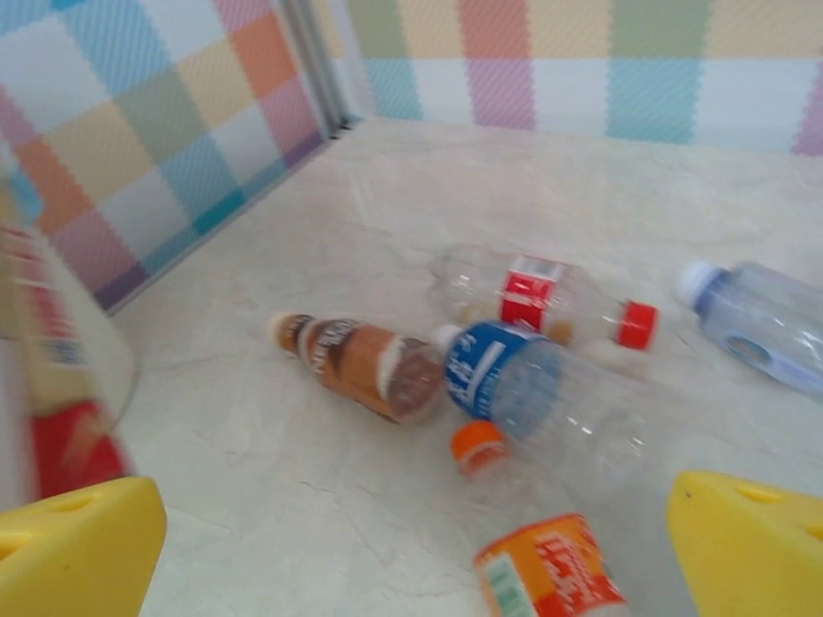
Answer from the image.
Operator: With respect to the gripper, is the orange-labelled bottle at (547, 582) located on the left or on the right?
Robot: right
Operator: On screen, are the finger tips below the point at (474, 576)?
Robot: No.
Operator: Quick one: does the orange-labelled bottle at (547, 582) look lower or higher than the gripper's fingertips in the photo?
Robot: The orange-labelled bottle at (547, 582) is lower in the photo.
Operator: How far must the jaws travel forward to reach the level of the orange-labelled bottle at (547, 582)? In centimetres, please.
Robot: 7.2 cm more.
